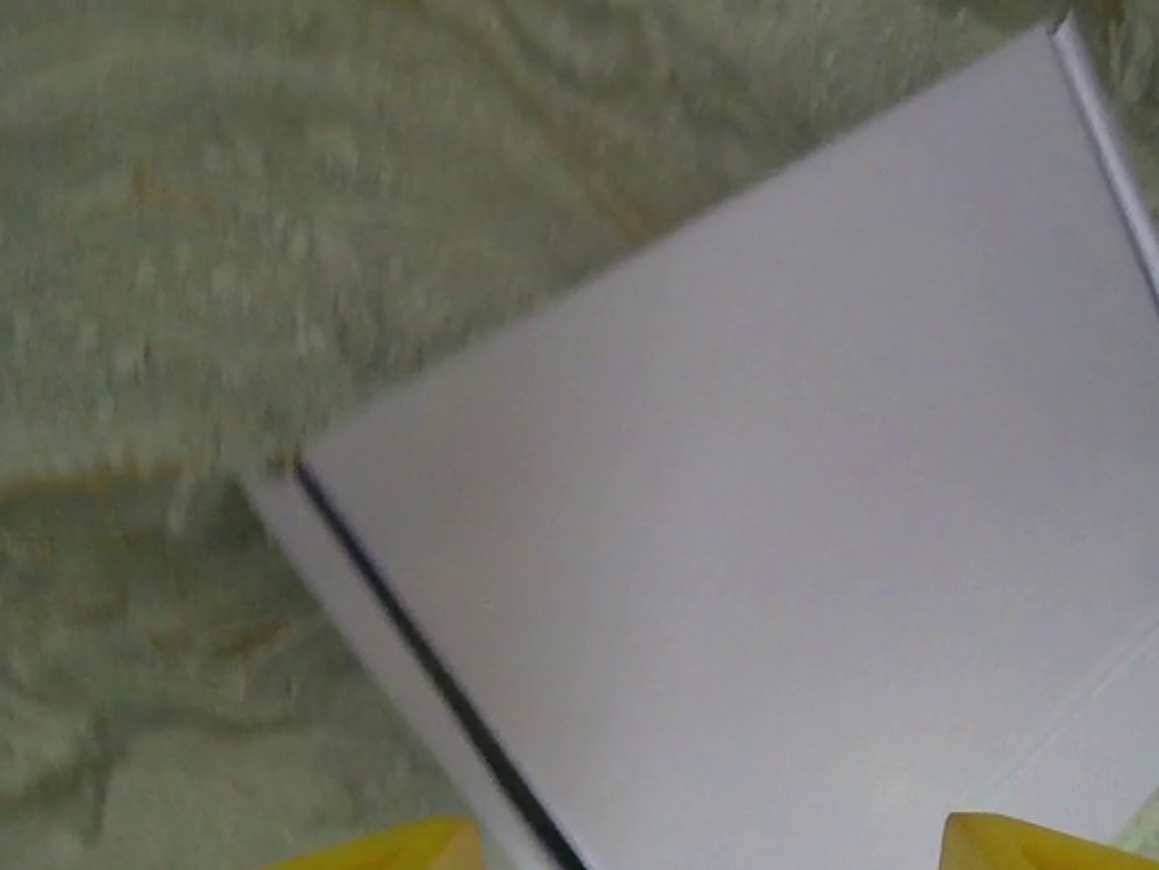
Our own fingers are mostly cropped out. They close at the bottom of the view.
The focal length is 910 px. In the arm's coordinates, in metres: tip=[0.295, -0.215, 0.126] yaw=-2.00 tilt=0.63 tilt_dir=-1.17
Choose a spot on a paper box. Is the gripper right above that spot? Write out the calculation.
Paper box: at (831, 535)
Spot straight below the gripper: (529, 730)
Gap right in the picture ~ 0.062 m
Gap up in the picture ~ 0.033 m
Picture right, in the arm's axes = (cos(yaw), sin(yaw)) = (cos(-2.00), sin(-2.00)) = (-0.416, -0.909)
Picture up, in the arm's axes = (-sin(yaw), cos(yaw)) = (0.909, -0.416)
Move = gap right * picture right + gap up * picture up = 0.062 * (-0.416, -0.909) + 0.033 * (0.909, -0.416) = (0.004, -0.070) m
Goal = tip + move = (0.295, -0.215) + (0.004, -0.070) = (0.299, -0.285) m
Distance to move = sqrt(0.004**2 + (-0.070)**2) = 0.070 m
Lined up (within 0.02 m)? 0.070 >= 0.02, so no
